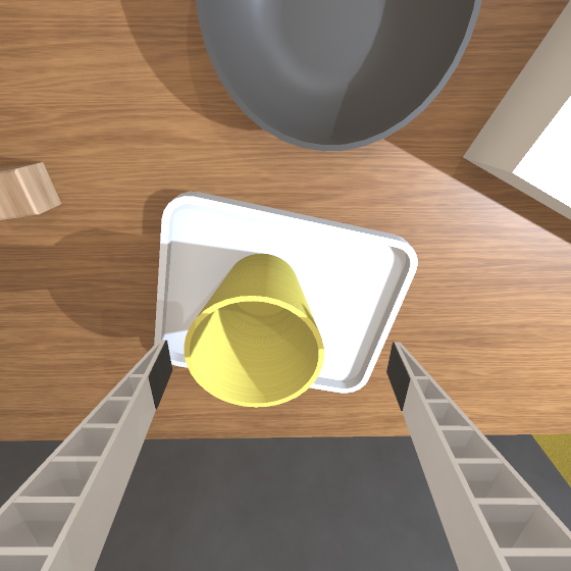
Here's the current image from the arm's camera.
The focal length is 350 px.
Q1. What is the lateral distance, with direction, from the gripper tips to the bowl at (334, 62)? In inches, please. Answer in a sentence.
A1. To line the gripper up with the bowl at (334, 62), it needs to move 1.2 in right.

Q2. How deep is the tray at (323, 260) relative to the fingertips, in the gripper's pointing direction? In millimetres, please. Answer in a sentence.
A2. The fingertips would come level with the tray at (323, 260) after a forward move of 99 mm.

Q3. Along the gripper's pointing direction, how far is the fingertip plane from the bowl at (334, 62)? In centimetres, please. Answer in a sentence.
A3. Ignoring sideways offset, the bowl at (334, 62) is ahead of the fingertips along the gripper's axis by 9.9 cm.

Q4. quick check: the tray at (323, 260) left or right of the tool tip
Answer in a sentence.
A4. Relative to the end effector, the tray at (323, 260) falls on the right.

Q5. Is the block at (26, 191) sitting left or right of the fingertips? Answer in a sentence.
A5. The block at (26, 191) is positioned to the gripper's left.

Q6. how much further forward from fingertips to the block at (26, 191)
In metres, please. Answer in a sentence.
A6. For the fingertips to be even with the block at (26, 191), the arm must advance 0.077 m.

